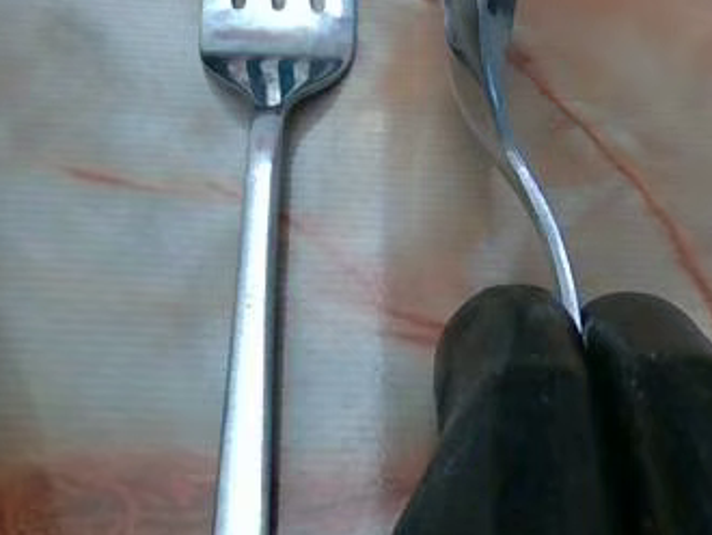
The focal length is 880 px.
Q: What is the distance between the camera and the steel fork near (253, 359)?
A: 10.8 centimetres
Q: Quick check: how far is the spot at (203, 134) from the steel fork near (253, 359)?
A: 3.9 centimetres
Q: Between the spot at (203, 134) and the spot at (296, 486), which is nearer the lens?
A: the spot at (296, 486)
Q: Could you work out the distance between the spot at (633, 80) and the spot at (296, 486)?
A: 8.3 centimetres
Q: Give the depth of the spot at (374, 67) relative to the camera.
A: 13.6 centimetres
Q: The spot at (288, 272) is how far from the camera?
A: 11.8 centimetres
Q: What's the camera's distance to the spot at (329, 154)?
A: 12.8 centimetres
